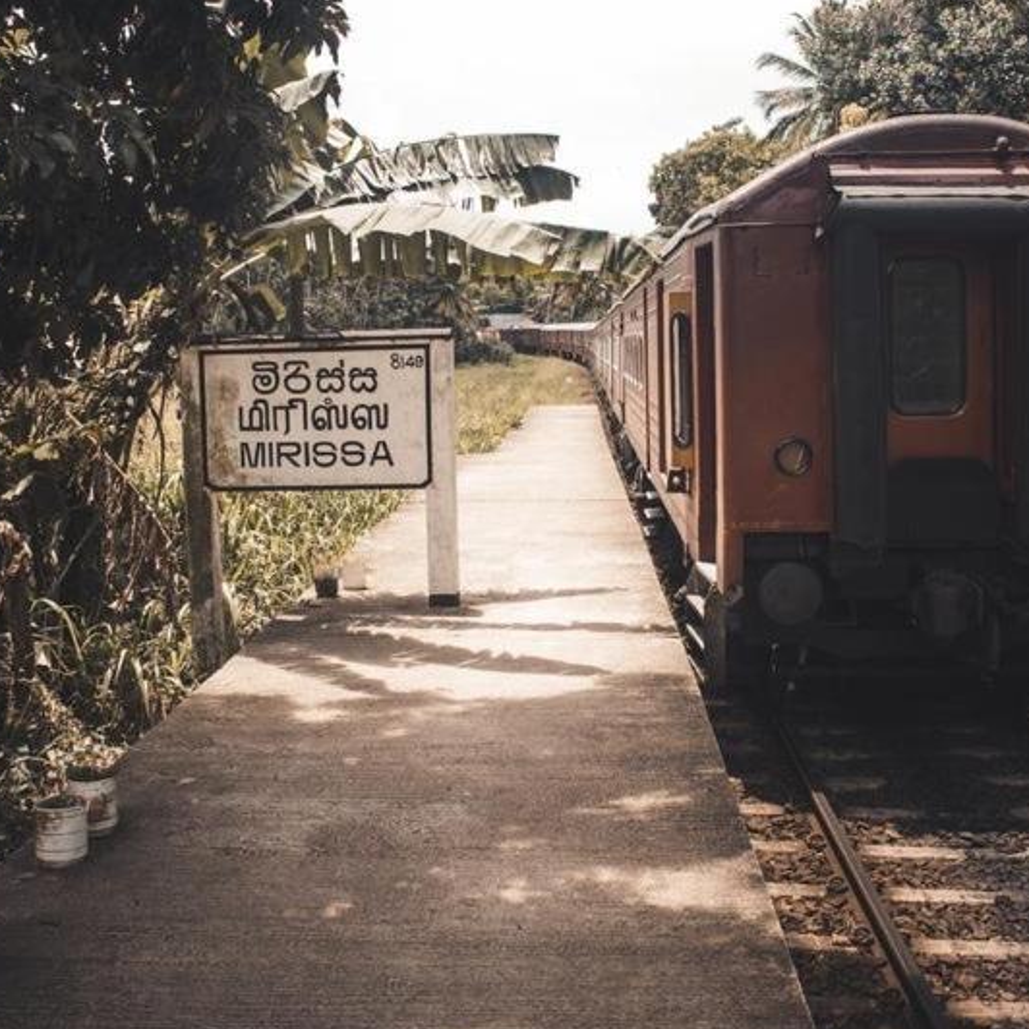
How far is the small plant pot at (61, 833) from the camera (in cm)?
469.5
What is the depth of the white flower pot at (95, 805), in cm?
490.6
